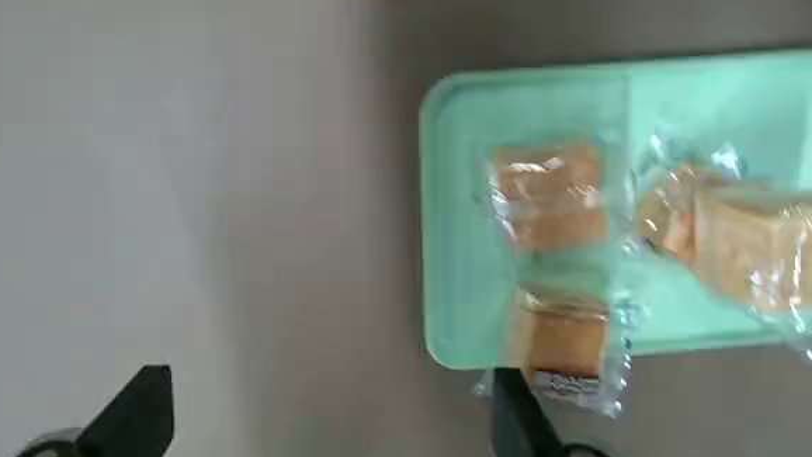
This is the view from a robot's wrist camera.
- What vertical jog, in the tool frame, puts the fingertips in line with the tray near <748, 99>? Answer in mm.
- 94 mm up
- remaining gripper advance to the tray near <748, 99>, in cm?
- Approx. 28.4 cm
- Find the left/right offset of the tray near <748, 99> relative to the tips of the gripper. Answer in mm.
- 302 mm to the right
